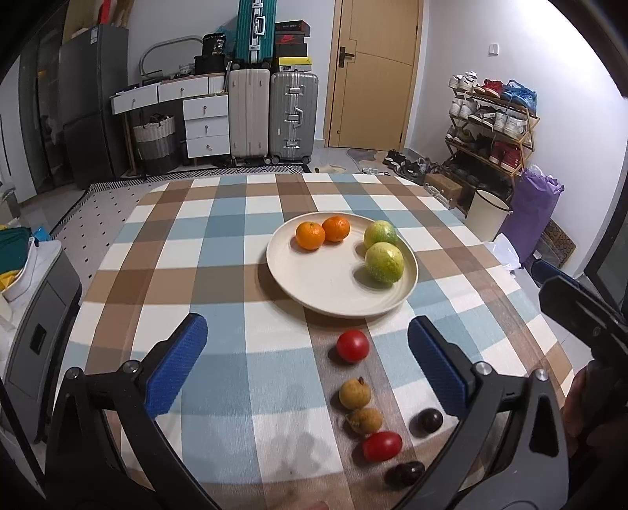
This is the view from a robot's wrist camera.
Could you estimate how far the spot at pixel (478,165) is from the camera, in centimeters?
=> It's about 147.3 cm away.
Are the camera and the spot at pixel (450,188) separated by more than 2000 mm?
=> No.
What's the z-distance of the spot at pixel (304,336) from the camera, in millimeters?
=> Maybe 258 mm.
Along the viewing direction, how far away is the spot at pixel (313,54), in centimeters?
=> Looks like 207.7 cm.
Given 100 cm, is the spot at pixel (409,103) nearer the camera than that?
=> No.
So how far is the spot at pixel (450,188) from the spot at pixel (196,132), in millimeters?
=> That's roughly 2082 mm.
